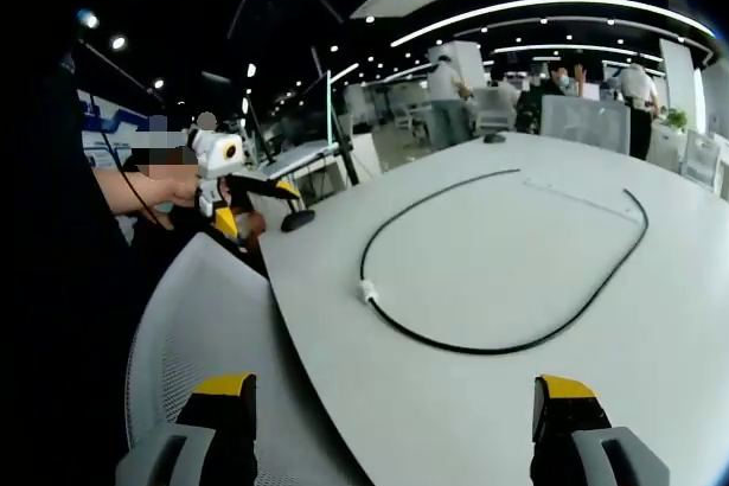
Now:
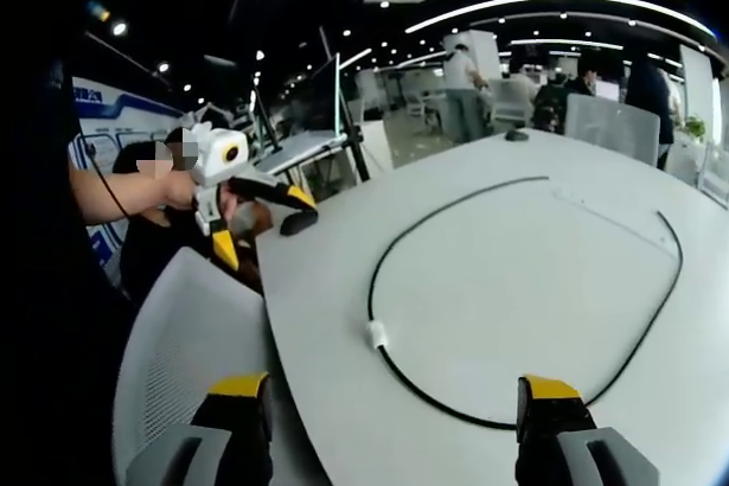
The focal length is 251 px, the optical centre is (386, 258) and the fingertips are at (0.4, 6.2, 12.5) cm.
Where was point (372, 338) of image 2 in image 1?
[363, 294]
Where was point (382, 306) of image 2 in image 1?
[373, 274]
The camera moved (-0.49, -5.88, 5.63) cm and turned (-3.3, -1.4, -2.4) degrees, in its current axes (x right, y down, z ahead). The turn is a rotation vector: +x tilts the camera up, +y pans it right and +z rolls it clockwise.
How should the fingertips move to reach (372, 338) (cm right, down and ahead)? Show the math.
Match in image 1: (363, 294)
Lens distortion: small
With the camera's turn undone = (363, 294) rotated by (3.3, 1.4, 2.4) degrees = (368, 278)
Parallax in y = 278 - 338 = -60 px
Pixels from centre = 278 - 258 = 20 px
Depth = (focal length × move down - pixels from centre × move ahead) / parallax = (251 × (-5.88) - 20 × 5.63) / (-60) = (-1475.88 - 112.6) / (-60) = -1588.48 / (-60) = 26.5 cm
Right of the camera ≈ -1.5 cm
Down from the camera ≈ 8.8 cm
From the fingertips = (right, down, depth) - fingertips = (-1.5, 8.8, 26.5) - (0.4, 6.2, 12.5) = (-1.9, 2.6, 14.0) cm
Is that point where the fingertips would close? no
